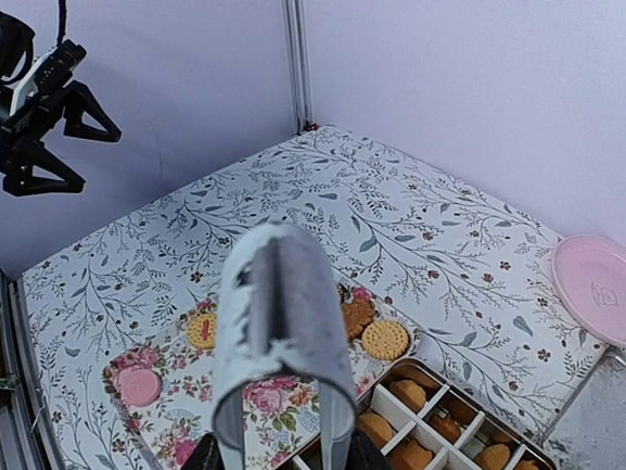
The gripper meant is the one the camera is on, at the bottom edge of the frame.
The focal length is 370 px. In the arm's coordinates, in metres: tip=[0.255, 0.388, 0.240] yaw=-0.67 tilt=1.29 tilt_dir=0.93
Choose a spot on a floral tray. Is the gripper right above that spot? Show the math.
Floral tray: pixel (280, 407)
Spot straight below the gripper: (285, 447)
Error right in the picture ~ -0.029 m
Error up in the picture ~ 0.120 m
Picture right, in the arm's axes = (cos(yaw), sin(yaw)) = (cos(-0.67), sin(-0.67)) = (0.784, -0.621)
Picture up, in the arm's axes = (-sin(yaw), cos(yaw)) = (0.621, 0.784)
Move = error right * picture right + error up * picture up = -0.029 * (0.784, -0.621) + 0.120 * (0.621, 0.784) = (0.052, 0.112) m
Target = tip + move = (0.255, 0.388) + (0.052, 0.112) = (0.307, 0.500) m
Distance to move = sqrt(0.052**2 + 0.112**2) = 0.123 m
Lined up (within 0.02 m)? 0.123 >= 0.02, so no
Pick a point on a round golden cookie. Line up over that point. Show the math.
Round golden cookie: pixel (385, 337)
Spot straight below the gripper: (285, 447)
Error right in the picture ~ 0.083 m
Error up in the picture ~ 0.184 m
Picture right, in the arm's axes = (cos(yaw), sin(yaw)) = (cos(-0.67), sin(-0.67)) = (0.784, -0.621)
Picture up, in the arm's axes = (-sin(yaw), cos(yaw)) = (0.621, 0.784)
Move = error right * picture right + error up * picture up = 0.083 * (0.784, -0.621) + 0.184 * (0.621, 0.784) = (0.179, 0.093) m
Target = tip + move = (0.255, 0.388) + (0.179, 0.093) = (0.434, 0.481) m
Distance to move = sqrt(0.179**2 + 0.093**2) = 0.202 m
Already lined up (within 0.02 m)? 0.202 >= 0.02, so no
